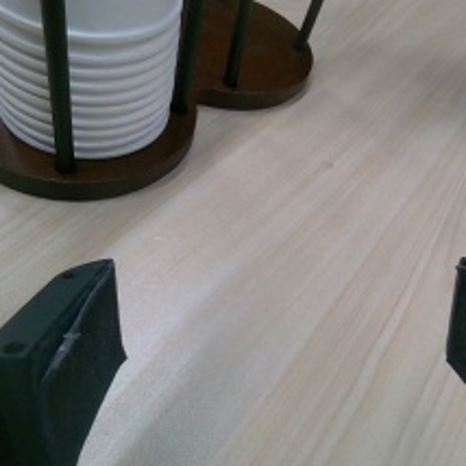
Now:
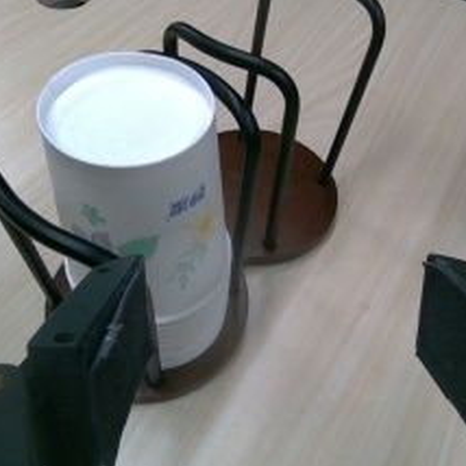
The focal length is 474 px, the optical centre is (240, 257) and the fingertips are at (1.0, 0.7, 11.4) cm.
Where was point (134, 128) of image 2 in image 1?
out of view
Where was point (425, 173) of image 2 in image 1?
[406, 77]
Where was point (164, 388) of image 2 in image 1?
[73, 175]
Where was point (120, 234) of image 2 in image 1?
out of view
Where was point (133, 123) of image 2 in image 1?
out of view
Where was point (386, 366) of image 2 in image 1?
[343, 220]
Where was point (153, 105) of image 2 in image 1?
out of view
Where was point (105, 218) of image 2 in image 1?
out of view
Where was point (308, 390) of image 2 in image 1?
[250, 222]
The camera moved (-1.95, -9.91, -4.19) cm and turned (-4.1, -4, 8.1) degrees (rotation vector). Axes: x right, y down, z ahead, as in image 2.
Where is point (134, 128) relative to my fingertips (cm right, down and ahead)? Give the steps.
Same point in image 1: out of view, so can't triangulate
Depth ≈ 14.3 cm
Right of the camera = (x − centre x) × depth ÷ focal length = (134 − 240) × 14.3 ÷ 474 = -3.2 cm
Down from the camera = (y − centre y) × depth ÷ focal length = (128 − 257) × 14.3 ÷ 474 = -3.9 cm
From the fingertips = (right, down, depth) − fingertips = (-3.2, -3.9, 14.3) − (1.0, 0.7, 11.4) = (-4.2, -4.6, 2.9) cm
Between the fingers? no
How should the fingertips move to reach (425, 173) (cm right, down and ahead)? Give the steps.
Same point in image 1: (406, 77)
Lens distortion: small
With the camera's turn undone = (406, 77) rotated by (4.1, 4, -8.1) degrees = (419, 6)
Shift in y = 6 − 173 = -167 px
Pixels from centre = 6 − 257 = -251 px
Depth = (focal length × move down − pixels from centre × move ahead) ÷ shift = (474 × (-9.91) − (-251) × (-4.19)) ÷ (-167) = (-4697.34 − 1051.69) ÷ (-167) = -5749.03 ÷ (-167) = 34.4 cm
Right of the camera = (x − centre x) × depth ÷ focal length = (425 − 240) × 34.4 ÷ 474 = 13.4 cm
Down from the camera = (y − centre y) × depth ÷ focal length = (173 − 257) × 34.4 ÷ 474 = -6.1 cm
From the fingertips = (right, down, depth) − fingertips = (13.4, -6.1, 34.4) − (1.0, 0.7, 11.4) = (12.4, -6.8, 23.0) cm
Between the fingers? no
